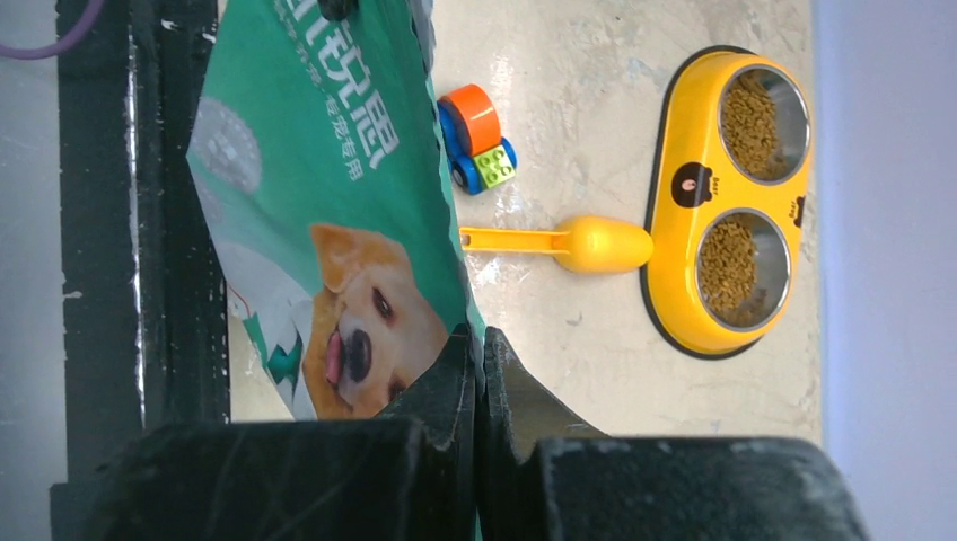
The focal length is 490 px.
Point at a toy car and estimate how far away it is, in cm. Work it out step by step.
Location: (483, 160)
Edge pixels: (451, 93), (493, 186)
Span in the image = sqrt((493 - 451)^2 + (186 - 93)^2) = 102 px
True span ≈ 9.0 cm
Distance = focal length * true span / span in the image = 490 * 9.0 / 102 = 43.2 cm
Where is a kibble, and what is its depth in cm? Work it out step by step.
Location: (748, 112)
Edge pixels: (741, 75), (760, 178)
Span in the image = sqrt((760 - 741)^2 + (178 - 75)^2) = 105 px
True span ≈ 12.2 cm
Distance = focal length * true span / span in the image = 490 * 12.2 / 105 = 56.9 cm
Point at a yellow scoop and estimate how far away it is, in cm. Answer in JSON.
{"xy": [596, 245], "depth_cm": 49.1}
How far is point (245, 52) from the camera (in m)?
0.18
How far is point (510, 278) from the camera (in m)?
0.50
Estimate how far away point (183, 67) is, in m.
0.41
